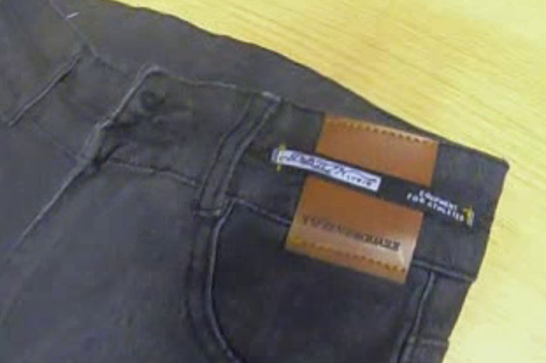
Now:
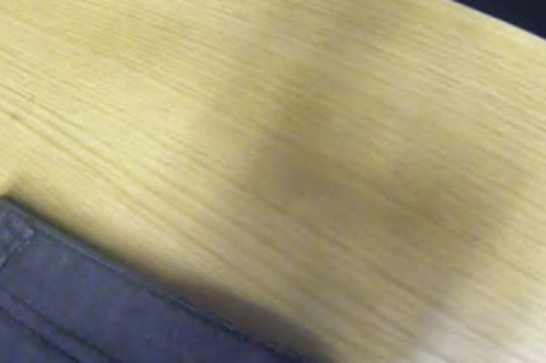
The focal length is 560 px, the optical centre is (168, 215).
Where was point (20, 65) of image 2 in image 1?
out of view
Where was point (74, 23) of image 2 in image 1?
out of view
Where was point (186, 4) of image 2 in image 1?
out of view
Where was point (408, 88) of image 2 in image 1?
out of view
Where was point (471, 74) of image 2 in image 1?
out of view
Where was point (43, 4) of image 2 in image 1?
out of view
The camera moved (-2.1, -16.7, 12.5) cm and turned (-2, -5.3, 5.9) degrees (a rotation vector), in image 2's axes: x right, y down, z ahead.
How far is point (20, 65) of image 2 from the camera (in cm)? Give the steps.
In image 1: out of view, so can't triangulate
Estimated depth ~ 22.1 cm
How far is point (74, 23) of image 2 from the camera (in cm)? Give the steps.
In image 1: out of view, so can't triangulate
Estimated depth ~ 21.7 cm
